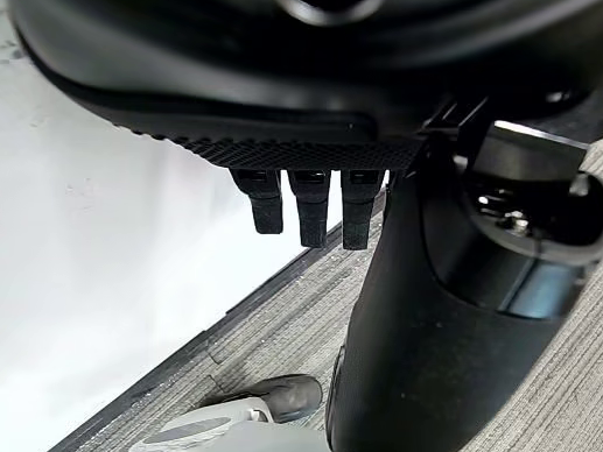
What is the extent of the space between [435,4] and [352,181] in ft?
0.245

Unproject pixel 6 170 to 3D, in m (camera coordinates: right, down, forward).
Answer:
(-0.168, -0.032, 0.225)

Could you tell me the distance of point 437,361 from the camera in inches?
2.56

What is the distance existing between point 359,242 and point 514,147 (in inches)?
4.72

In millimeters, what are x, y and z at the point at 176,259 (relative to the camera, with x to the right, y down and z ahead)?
(-130, 35, 394)

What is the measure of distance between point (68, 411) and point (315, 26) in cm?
57.3

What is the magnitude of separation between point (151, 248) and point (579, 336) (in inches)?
28.86

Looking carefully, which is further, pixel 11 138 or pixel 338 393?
pixel 11 138

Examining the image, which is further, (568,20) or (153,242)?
(153,242)

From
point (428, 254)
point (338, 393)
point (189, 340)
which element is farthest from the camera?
point (189, 340)

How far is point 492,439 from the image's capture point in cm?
55.2

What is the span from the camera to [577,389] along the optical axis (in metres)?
0.583

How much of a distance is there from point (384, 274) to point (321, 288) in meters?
0.527

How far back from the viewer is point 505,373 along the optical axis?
0.211ft

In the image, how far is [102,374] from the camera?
463mm

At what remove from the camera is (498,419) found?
1.840 ft

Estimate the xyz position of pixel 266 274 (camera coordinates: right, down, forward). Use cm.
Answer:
(-5.3, 7.6, 56.6)

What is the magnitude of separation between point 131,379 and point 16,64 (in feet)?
1.488

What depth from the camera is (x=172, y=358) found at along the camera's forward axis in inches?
21.39

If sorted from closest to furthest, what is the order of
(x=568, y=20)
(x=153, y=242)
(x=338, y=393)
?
1. (x=568, y=20)
2. (x=338, y=393)
3. (x=153, y=242)

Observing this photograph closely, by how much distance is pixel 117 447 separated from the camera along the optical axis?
20.41 inches

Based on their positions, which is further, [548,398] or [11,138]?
[548,398]

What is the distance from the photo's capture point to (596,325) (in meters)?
0.617
